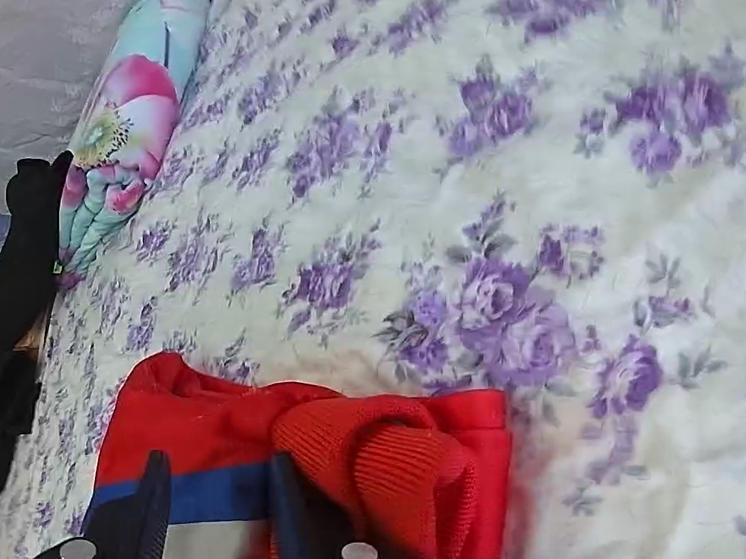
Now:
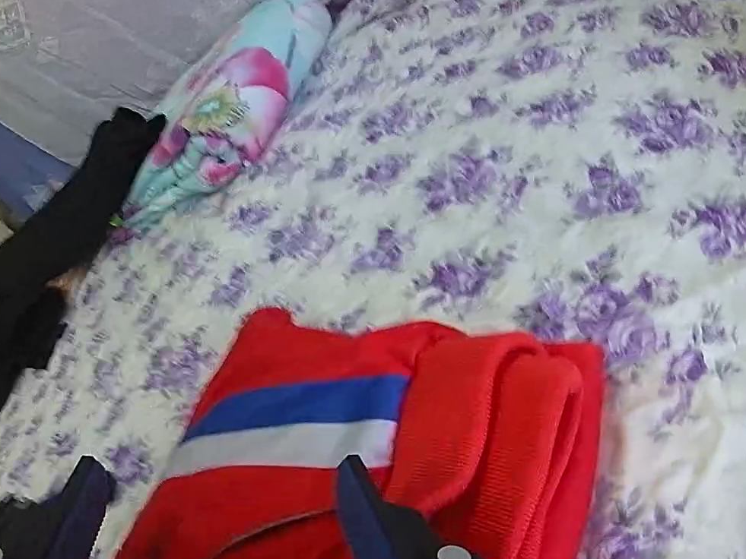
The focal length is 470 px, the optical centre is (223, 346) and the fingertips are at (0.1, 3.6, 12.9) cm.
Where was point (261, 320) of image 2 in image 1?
[129, 386]
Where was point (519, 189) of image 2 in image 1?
[383, 141]
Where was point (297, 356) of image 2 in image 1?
[162, 429]
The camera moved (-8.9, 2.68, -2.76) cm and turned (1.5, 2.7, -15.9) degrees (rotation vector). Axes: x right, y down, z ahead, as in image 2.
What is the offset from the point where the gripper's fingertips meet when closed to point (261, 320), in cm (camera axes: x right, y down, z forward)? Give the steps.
Same point in image 1: (129, 386)
Lens distortion: small
Corrected for the turn = (129, 386) rotated by (-1.5, -2.7, 15.9) degrees = (97, 368)
Shift in x = 97 - 261 = -164 px
Pixels from centre = 97 - 223 = -126 px
Depth = (focal length * move right - pixels from centre * move ahead) / shift = (470 * (-8.9) - (-126) * (-2.76)) / (-164) = (-4183 - 347.76) / (-164) = -4530.76 / (-164) = 27.6 cm
Right of the camera = (x - centre x) * depth / focal length = (261 - 223) * 27.6 / 470 = 2.2 cm
Down from the camera = (y - centre y) * depth / focal length = (320 - 346) * 27.6 / 470 = -1.5 cm
Offset = (right, down, depth) - fingertips = (2.2, -1.5, 27.6) - (0.1, 3.6, 12.9) = (2.1, -5.1, 14.7) cm
Between the fingers? no
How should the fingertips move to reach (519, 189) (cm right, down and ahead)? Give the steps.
Same point in image 1: (383, 141)
Lens distortion: too large to triangulate
Estimated depth ~ 22.8 cm
Right of the camera ~ 17.7 cm
Down from the camera ~ -9.4 cm
Offset = (right, down, depth) - fingertips = (17.7, -9.4, 22.8) - (0.1, 3.6, 12.9) = (17.6, -13.0, 9.9) cm
Between the fingers? no
